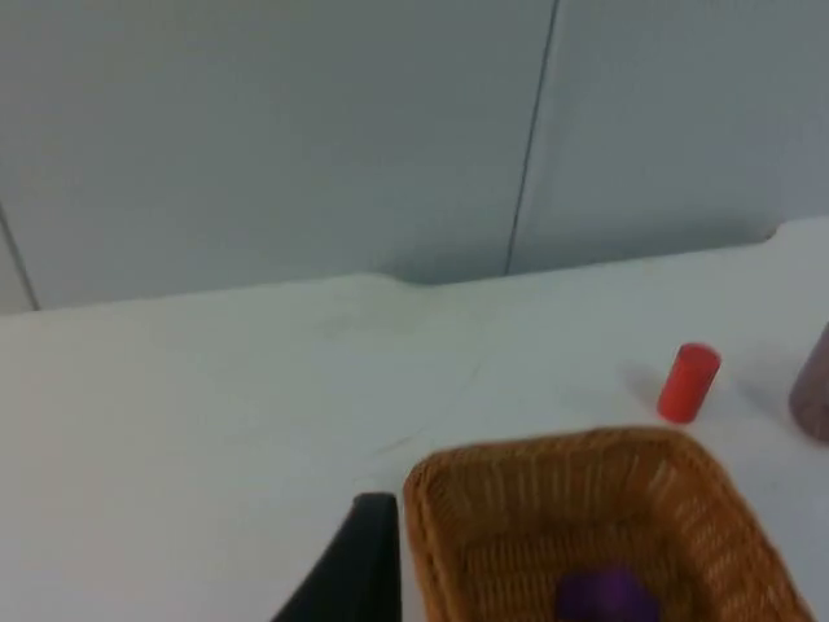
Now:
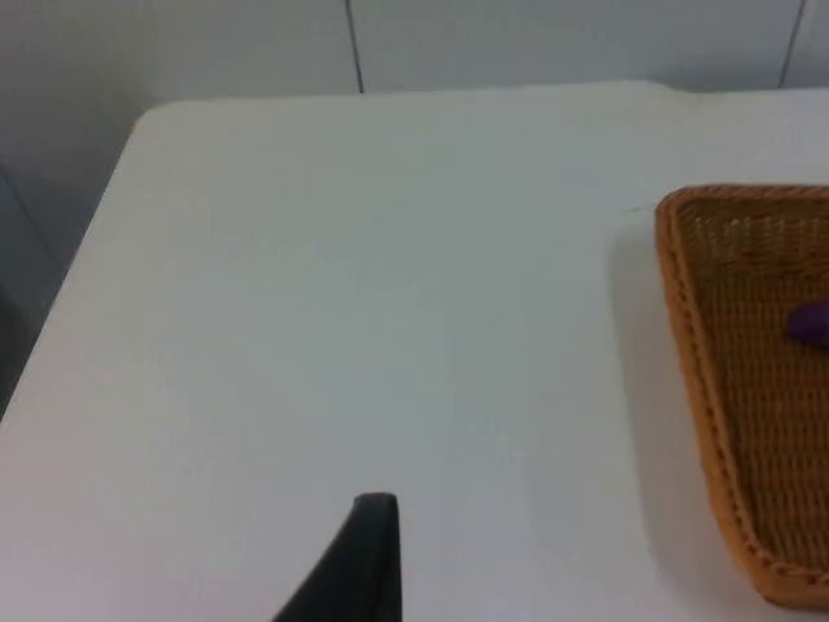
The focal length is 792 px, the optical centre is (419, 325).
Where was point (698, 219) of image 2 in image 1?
[450, 487]
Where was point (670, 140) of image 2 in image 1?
[409, 350]
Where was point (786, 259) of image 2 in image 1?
[545, 511]
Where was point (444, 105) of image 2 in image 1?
[149, 320]
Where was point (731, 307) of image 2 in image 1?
[496, 588]
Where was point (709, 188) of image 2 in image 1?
[457, 452]
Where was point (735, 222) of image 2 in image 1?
[487, 482]
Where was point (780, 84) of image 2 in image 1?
[510, 263]
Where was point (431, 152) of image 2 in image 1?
[135, 392]
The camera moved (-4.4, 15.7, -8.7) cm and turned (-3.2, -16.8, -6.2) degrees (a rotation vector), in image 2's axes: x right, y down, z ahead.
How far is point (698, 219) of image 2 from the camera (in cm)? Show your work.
Same point in image 1: (450, 487)
Lens distortion: small
With the camera's turn undone = (450, 487) rotated by (3.2, 16.8, 6.2) degrees = (674, 464)
Disparity in y = 464 − 219 = 245 px
Pixels from centre = 464 − 325 = 139 px
Depth = (focal length × move down − pixels from centre × move ahead) / disparity = (792 × 15.7 − 139 × (-8.7)) / 245 = (12434.4 − (-1209.3)) / 245 = 13643.7 / 245 = 55.7 cm
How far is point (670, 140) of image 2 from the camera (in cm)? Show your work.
Same point in image 1: (409, 350)
Lens distortion: small
With the camera's turn undone = (409, 350) rotated by (3.2, 16.8, 6.2) degrees = (646, 317)
Disparity in y = 317 − 140 = 177 px
Pixels from centre = 317 − 325 = -8 px
Depth = (focal length × move down − pixels from centre × move ahead) / disparity = (792 × 15.7 − (-8) × (-8.7)) / 177 = (12434.4 − 69.6) / 177 = 12364.8 / 177 = 69.9 cm
